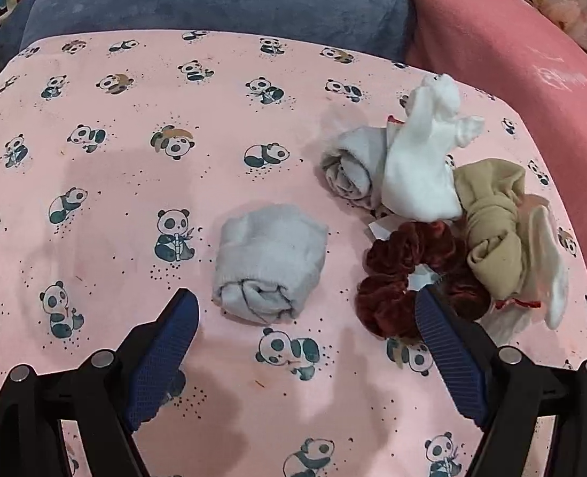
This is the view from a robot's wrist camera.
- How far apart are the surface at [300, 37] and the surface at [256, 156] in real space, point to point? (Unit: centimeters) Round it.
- 36 centimeters
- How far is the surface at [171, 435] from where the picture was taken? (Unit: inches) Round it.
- 6 inches
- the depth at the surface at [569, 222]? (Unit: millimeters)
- 268 millimeters
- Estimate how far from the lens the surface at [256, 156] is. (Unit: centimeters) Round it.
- 23 centimeters
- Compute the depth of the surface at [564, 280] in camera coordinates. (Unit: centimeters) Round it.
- 13 centimeters
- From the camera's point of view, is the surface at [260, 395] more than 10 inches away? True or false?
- false
